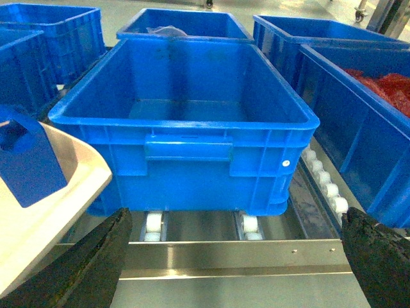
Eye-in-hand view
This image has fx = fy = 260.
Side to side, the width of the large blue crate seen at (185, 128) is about 30 cm.
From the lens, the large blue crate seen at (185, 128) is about 29 cm away.
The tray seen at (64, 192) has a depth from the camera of 27 cm.
